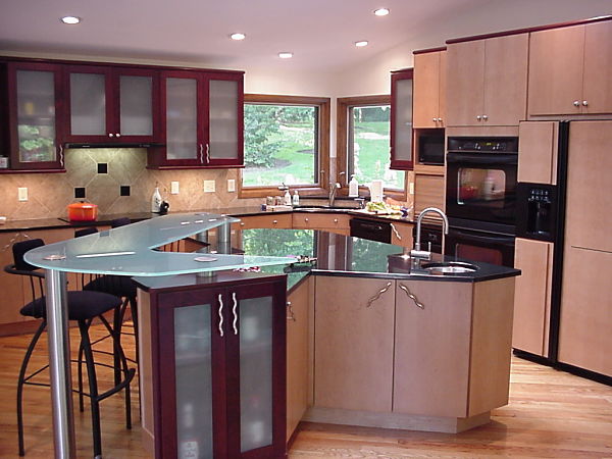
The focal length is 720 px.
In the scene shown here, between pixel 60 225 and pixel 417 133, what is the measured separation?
123 inches

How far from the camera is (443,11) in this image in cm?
613

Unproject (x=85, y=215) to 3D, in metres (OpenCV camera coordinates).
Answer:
(-1.87, -0.12, 6.09)

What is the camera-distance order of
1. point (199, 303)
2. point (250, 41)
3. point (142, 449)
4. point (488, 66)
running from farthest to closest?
point (250, 41) > point (488, 66) > point (142, 449) > point (199, 303)

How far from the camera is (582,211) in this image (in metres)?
4.75

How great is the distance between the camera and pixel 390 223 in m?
6.49

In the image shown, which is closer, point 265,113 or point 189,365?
point 189,365

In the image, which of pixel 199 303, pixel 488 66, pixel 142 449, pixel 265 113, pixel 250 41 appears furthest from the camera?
pixel 265 113

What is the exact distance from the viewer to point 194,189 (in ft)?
23.4

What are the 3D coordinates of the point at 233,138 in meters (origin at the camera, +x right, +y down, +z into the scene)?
(-0.71, -0.88, 6.95)

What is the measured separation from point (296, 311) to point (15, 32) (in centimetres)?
343

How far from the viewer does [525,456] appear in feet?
12.1

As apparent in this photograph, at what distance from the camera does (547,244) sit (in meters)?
4.97

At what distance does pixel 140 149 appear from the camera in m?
6.76

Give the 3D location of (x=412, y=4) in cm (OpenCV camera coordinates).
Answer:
(86, -181, 578)

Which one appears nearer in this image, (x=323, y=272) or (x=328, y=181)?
(x=323, y=272)

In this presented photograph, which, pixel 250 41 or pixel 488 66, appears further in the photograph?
pixel 250 41

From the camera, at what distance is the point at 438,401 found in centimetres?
386

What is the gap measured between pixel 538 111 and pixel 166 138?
3279 millimetres

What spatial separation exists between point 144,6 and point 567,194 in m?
3.23

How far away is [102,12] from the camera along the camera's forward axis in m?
5.20

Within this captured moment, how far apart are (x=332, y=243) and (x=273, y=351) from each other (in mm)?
1490

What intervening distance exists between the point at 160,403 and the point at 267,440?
58 cm
